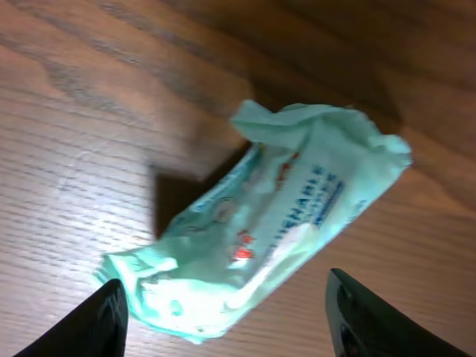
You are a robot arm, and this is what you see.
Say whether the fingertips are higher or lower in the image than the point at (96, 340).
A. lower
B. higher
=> B. higher
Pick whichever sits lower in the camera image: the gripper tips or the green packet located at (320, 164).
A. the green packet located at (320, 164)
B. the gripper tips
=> B. the gripper tips
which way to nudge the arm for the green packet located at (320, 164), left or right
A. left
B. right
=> B. right
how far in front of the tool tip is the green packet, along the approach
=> 2.4cm.
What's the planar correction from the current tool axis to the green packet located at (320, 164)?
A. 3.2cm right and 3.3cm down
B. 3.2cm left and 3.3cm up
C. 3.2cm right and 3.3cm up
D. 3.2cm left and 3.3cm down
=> C. 3.2cm right and 3.3cm up
